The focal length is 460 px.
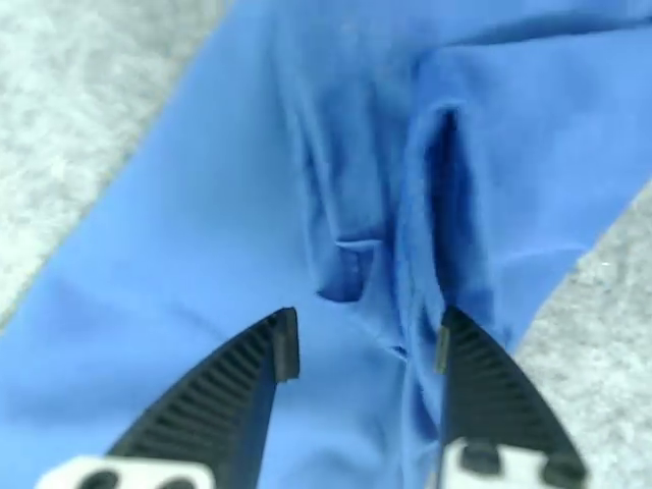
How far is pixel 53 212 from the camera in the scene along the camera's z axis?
0.149 metres

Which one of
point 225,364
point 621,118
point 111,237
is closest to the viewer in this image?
point 225,364

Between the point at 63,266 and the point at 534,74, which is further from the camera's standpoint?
the point at 63,266

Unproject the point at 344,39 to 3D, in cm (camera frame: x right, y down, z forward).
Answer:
(0.6, -5.8, 13.0)

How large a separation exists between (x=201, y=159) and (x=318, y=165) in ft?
0.119

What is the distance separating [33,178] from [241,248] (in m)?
0.069

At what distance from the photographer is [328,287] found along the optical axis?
15.1 cm

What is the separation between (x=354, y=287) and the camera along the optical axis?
0.495 feet

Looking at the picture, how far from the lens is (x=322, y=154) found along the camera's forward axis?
13.9cm

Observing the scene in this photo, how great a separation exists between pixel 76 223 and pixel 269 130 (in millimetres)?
70

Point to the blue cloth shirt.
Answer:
[205,254]

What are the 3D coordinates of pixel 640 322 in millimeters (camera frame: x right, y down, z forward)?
(106, 26, 155)

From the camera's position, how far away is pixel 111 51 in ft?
0.437

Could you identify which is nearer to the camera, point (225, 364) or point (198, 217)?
point (225, 364)

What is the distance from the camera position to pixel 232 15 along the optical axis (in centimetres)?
12.9

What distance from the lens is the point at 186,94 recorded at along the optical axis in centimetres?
13.6

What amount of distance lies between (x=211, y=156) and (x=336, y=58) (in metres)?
0.047

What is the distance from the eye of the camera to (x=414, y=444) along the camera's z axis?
0.156 meters
